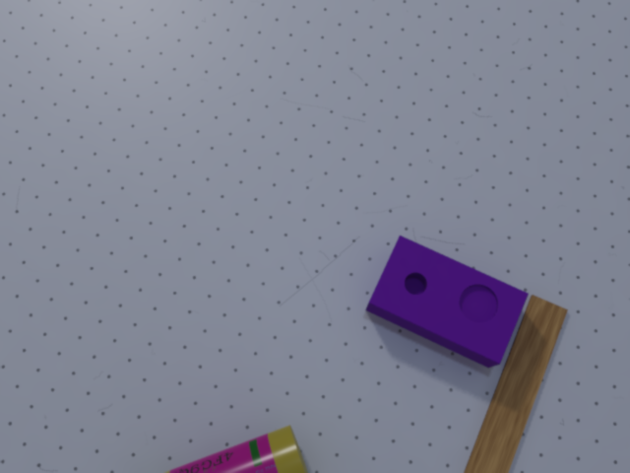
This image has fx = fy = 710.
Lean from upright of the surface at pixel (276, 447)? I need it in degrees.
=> 53
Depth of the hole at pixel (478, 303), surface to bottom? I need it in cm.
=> 0.4
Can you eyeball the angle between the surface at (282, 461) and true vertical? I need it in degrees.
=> 77
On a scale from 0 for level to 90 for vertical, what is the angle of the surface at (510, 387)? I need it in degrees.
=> 0
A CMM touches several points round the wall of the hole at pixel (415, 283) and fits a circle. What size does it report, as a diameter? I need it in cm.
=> 1.5
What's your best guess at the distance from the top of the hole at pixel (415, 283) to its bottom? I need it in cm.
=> 1.1
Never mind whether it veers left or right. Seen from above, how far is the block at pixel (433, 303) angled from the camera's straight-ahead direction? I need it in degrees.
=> 63
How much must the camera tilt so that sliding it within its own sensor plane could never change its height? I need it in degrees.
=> 15
